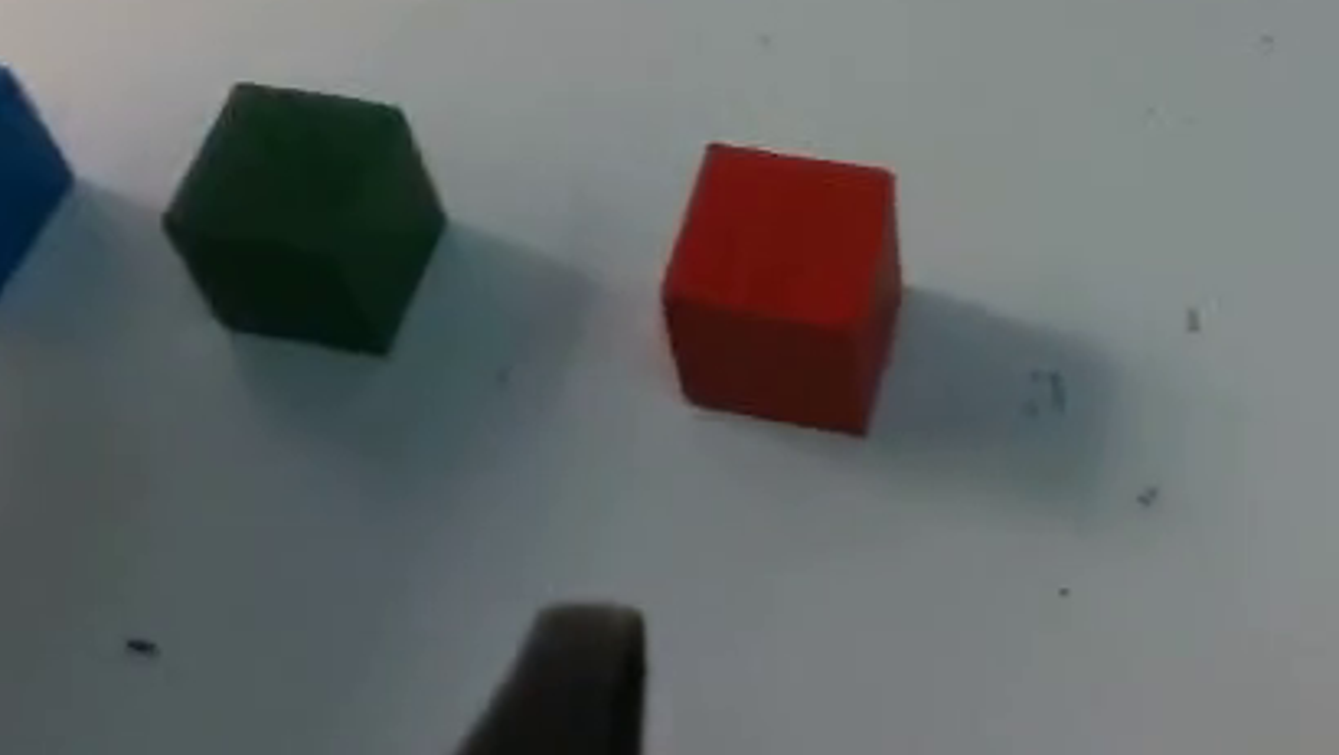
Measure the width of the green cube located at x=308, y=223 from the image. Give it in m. 0.072m
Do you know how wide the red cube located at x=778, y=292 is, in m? 0.060m
